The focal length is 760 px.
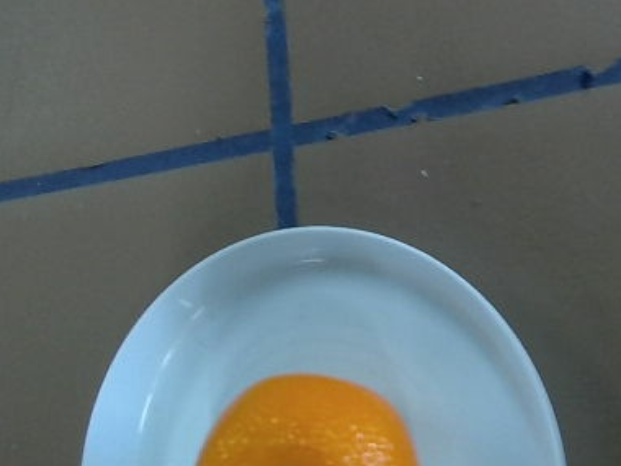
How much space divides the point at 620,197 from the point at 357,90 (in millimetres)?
116

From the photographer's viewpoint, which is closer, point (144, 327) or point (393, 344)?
point (393, 344)

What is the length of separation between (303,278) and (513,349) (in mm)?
92

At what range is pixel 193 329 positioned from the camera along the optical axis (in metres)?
0.322

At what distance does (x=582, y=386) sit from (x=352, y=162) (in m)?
0.126

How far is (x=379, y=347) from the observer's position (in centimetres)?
29.2

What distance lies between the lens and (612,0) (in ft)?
0.913

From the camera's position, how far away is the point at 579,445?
0.848ft

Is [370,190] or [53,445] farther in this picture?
[53,445]

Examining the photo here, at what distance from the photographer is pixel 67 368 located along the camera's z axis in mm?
354

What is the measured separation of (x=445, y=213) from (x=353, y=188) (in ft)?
0.133

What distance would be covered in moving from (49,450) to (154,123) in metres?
0.152

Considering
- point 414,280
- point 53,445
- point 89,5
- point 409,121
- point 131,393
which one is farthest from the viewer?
point 89,5

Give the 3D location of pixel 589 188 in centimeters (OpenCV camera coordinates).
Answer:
(10.3, -1.6, 27.1)

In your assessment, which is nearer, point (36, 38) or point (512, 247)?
point (512, 247)

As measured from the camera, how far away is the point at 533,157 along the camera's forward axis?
282mm

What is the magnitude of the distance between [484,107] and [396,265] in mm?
73

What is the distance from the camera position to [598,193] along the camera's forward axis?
270 millimetres

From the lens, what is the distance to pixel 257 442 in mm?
249

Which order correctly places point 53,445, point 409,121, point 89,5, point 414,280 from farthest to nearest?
point 89,5, point 53,445, point 409,121, point 414,280

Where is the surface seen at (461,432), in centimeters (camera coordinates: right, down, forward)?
(5.5, 7.2, 27.4)

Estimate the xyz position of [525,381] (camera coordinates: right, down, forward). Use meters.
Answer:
(0.073, 0.051, 0.253)

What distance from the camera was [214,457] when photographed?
259 millimetres
